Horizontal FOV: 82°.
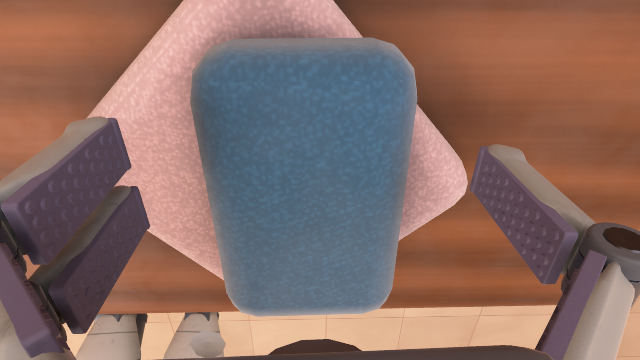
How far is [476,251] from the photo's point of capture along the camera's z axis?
0.938 ft

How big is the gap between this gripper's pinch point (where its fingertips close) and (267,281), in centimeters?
5.8

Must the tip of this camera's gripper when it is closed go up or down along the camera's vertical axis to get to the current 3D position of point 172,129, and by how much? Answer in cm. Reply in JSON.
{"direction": "up", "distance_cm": 2.0}

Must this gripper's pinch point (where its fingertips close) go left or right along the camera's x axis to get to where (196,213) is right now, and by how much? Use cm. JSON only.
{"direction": "left", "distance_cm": 6.1}

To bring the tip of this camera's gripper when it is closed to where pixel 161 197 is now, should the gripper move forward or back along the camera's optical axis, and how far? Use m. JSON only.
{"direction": "forward", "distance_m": 0.058}

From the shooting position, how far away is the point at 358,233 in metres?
0.15

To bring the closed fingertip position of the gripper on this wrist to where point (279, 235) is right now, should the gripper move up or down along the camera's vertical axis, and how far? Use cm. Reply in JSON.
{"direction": "down", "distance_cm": 2.5}

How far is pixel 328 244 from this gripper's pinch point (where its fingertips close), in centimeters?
3.6

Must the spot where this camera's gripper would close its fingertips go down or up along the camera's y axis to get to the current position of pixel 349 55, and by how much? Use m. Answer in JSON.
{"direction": "up", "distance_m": 0.038}

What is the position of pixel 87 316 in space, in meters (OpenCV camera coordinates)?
(-0.064, 0.037, 0.102)

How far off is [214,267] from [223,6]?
0.14 metres

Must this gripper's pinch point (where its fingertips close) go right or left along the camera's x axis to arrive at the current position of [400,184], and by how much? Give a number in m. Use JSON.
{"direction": "right", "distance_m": 0.036}

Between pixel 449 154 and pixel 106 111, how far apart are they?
16.8 cm

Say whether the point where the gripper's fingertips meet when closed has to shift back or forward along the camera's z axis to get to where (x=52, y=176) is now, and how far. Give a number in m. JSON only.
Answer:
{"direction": "back", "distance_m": 0.043}

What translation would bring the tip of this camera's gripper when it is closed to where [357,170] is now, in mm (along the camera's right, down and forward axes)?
(18, 0, 2)

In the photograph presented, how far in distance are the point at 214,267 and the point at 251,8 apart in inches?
5.70

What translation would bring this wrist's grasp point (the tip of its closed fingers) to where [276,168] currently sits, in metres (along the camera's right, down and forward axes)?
(-0.011, -0.001, 0.000)

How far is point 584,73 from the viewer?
0.21 metres

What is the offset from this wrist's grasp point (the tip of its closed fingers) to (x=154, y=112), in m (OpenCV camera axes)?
(-0.070, -0.027, 0.034)

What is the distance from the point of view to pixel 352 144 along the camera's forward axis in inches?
5.07
